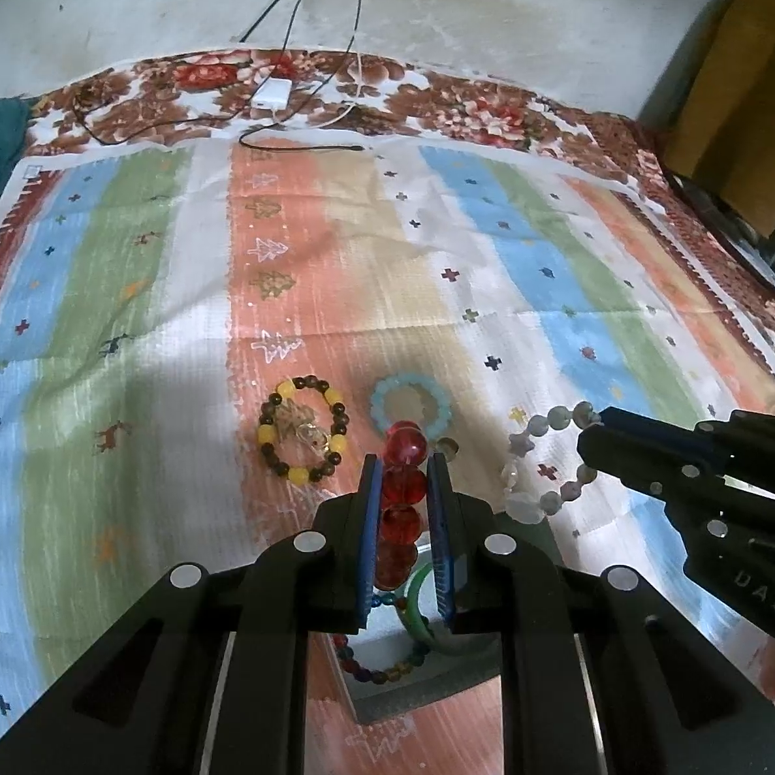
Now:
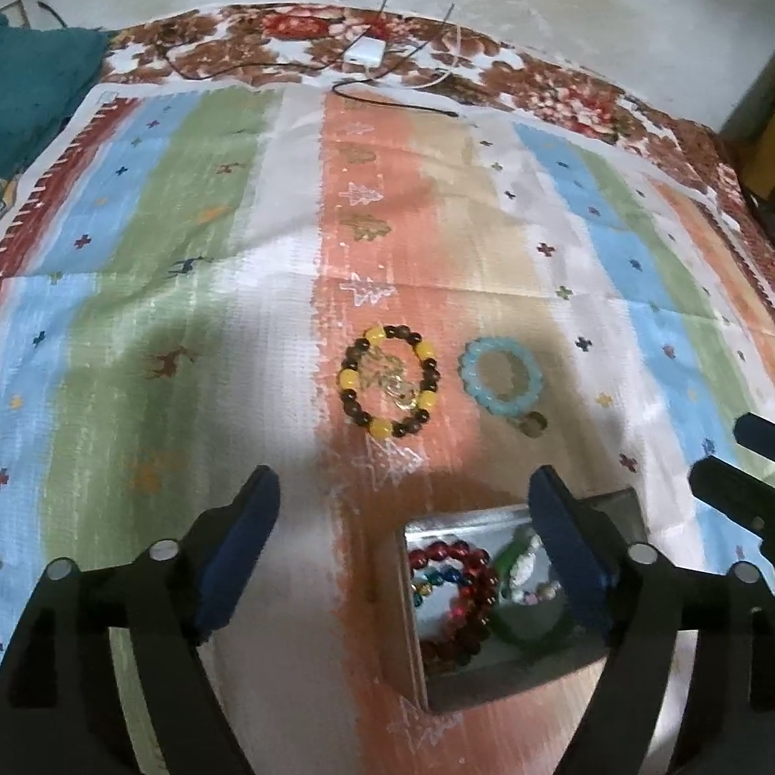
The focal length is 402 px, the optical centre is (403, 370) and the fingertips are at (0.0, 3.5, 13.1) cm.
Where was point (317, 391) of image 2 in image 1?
[239, 449]
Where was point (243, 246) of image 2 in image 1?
[161, 319]
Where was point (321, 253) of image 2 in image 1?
[232, 316]
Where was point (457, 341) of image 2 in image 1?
[365, 382]
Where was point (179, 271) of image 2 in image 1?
[107, 351]
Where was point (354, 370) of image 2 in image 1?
[270, 424]
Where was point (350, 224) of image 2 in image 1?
[256, 283]
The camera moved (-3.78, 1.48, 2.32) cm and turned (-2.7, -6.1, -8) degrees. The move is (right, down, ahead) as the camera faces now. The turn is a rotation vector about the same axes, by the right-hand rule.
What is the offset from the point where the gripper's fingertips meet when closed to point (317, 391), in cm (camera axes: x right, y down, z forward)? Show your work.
Match in image 1: (239, 449)
Lens distortion: too large to triangulate
Depth by eye ≈ 25.6 cm
Right of the camera = (x − centre x) × depth ÷ focal length = (317 − 403) × 25.6 ÷ 402 = -5.5 cm
Down from the camera = (y − centre y) × depth ÷ focal length = (391 − 370) × 25.6 ÷ 402 = 1.3 cm
Offset = (right, down, depth) − fingertips = (-5.5, 1.3, 25.6) − (0.0, 3.5, 13.1) = (-5.5, -2.2, 12.5) cm
Would closing now pinch that exact spot? no
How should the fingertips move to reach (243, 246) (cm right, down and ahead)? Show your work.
Match in image 1: (161, 319)
Lens distortion: large, but it has little effect on this depth
With the camera's turn undone = (161, 319) rotated by (2.7, 6.1, 8) degrees = (224, 274)
Shift in y = 274 − 246 = 28 px
Pixels from centre = 274 − 370 = -96 px
Depth = (focal length × move down − pixels from centre × move ahead) ÷ shift = (402 × 1.48 − (-96) × 2.32) ÷ 28 = (594.96 − (-222.72)) ÷ 28 = 817.68 ÷ 28 = 29.2 cm
Right of the camera ≈ -12.8 cm
Down from the camera ≈ -9.9 cm
Offset = (right, down, depth) − fingertips = (-12.8, -9.9, 29.2) − (0.0, 3.5, 13.1) = (-12.8, -13.4, 16.1) cm
Would closing now pinch that exact spot? no
